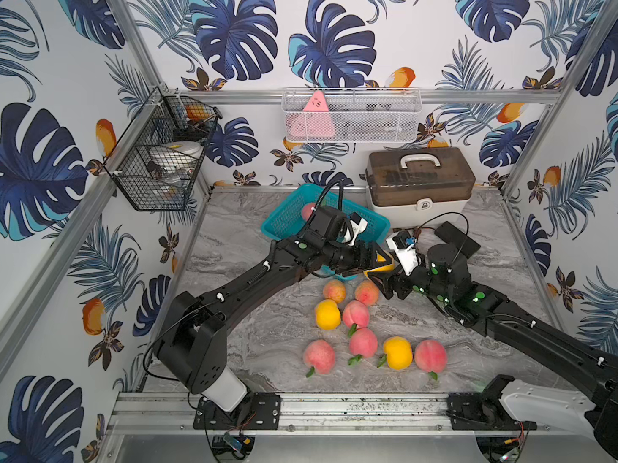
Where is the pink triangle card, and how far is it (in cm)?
(311, 127), 90.4 cm
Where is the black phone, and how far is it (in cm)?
(447, 231), 109.0 cm
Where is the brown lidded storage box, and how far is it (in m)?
(420, 187), 0.963 m
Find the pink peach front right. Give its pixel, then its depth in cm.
(431, 357), 78.0 cm
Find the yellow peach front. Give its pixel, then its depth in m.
(398, 351), 0.802 m
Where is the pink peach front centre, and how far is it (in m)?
(363, 342), 0.806 m
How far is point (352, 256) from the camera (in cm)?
71.3
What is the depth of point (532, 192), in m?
1.118
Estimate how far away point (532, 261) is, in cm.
108.9
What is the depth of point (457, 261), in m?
0.577
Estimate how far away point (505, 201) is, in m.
1.244
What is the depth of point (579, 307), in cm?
88.7
